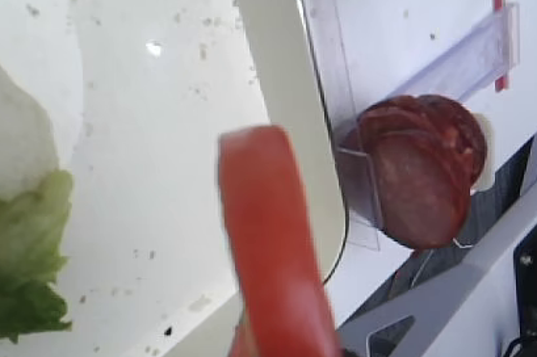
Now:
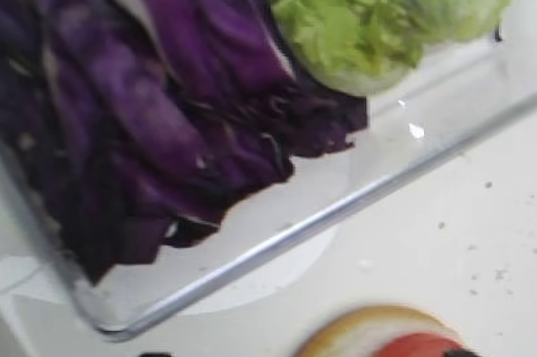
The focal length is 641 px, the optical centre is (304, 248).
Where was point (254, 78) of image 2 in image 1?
out of view
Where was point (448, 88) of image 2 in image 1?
out of view
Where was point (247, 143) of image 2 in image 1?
out of view
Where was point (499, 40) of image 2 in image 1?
out of view
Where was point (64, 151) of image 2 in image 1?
out of view
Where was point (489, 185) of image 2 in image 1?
out of view
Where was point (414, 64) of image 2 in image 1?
out of view
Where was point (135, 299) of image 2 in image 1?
out of view
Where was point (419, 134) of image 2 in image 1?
out of view
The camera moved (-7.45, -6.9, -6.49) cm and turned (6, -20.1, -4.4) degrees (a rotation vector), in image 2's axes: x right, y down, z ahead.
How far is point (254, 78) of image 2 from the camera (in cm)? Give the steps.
In image 1: out of view, so can't triangulate
Depth ≈ 18.6 cm
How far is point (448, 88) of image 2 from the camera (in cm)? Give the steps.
In image 1: out of view, so can't triangulate
Depth ≈ 24.1 cm
